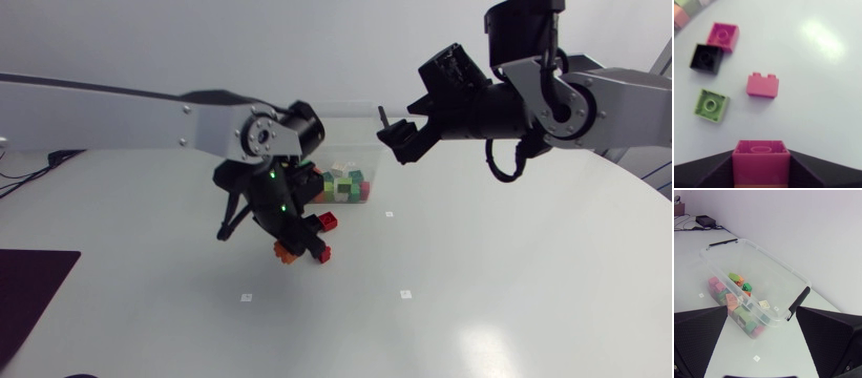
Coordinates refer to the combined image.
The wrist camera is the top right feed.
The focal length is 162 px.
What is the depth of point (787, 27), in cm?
19.6
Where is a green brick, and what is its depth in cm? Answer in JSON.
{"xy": [712, 105], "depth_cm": 18.3}
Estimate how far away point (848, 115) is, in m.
0.194
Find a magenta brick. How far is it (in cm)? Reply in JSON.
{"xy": [723, 35], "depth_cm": 18.0}
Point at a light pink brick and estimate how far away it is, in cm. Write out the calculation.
Location: (762, 84)
Endpoints: (747, 83), (778, 87)
Size in pixels = sqrt((778 - 747)^2 + (87 - 83)^2) = 31 px
Physical size: about 3.2 cm
Depth = focal length * physical size / size in pixels = 162 * 3.2 / 31 = 16.7 cm
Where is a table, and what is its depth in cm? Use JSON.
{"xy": [853, 116], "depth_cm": 19.4}
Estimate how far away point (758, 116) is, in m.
0.194
